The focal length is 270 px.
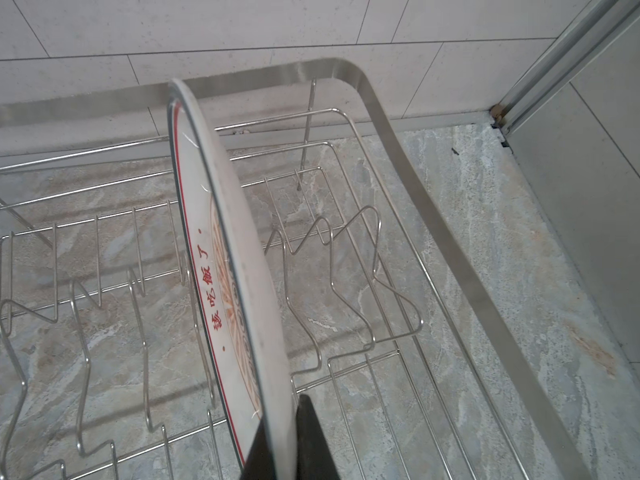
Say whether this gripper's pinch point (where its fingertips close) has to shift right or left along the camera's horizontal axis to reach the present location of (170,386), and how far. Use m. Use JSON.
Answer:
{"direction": "left", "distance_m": 0.102}

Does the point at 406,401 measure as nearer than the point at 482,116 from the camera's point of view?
Yes

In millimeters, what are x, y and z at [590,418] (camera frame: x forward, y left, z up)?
(263, -233, -146)

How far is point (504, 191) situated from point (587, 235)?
0.397ft

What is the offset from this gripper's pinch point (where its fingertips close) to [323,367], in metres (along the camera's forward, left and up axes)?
(0.134, -0.016, -0.045)

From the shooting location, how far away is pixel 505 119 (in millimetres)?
424

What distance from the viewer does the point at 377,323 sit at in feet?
0.822

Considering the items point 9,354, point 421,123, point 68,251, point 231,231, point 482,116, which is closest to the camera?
point 231,231

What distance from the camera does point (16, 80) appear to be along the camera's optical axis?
20.5 cm

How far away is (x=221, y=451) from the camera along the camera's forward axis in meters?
0.183

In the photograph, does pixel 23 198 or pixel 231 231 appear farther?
pixel 23 198

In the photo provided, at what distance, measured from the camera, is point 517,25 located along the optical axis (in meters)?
0.328

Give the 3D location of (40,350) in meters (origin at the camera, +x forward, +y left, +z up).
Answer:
(0.176, 0.219, -0.080)

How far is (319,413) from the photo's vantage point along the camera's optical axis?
8.23 inches

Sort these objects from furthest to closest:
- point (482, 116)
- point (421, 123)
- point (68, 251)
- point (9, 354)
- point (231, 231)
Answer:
point (482, 116) > point (421, 123) > point (68, 251) > point (9, 354) > point (231, 231)

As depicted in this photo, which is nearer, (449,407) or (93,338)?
(93,338)

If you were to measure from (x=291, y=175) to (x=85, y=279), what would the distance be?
0.212 meters

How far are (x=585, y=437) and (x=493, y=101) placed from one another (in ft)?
1.215

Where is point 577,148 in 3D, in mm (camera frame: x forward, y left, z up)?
(378, -301, 100)

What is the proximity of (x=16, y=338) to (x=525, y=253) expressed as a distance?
47.7cm

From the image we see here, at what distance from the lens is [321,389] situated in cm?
21.6

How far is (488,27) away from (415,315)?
28.5 cm

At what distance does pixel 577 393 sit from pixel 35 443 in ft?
1.458

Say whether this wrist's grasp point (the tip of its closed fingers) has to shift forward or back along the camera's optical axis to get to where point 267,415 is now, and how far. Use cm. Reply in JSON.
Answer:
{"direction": "back", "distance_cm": 3.1}

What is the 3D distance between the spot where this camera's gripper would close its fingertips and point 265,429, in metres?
0.034

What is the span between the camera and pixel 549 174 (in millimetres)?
407

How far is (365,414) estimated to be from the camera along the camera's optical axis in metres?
0.217
